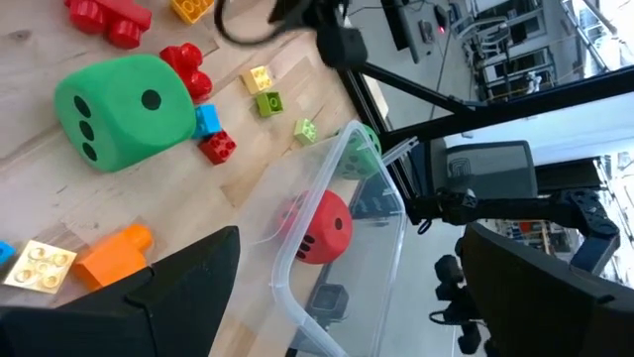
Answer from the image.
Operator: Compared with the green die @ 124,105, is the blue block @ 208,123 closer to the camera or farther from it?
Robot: farther
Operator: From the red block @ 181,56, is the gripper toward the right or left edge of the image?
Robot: right
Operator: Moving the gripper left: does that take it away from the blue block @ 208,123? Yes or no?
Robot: No.
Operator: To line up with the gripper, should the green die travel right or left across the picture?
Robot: right
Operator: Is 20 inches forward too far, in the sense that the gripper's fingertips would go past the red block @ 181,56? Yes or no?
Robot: Yes.
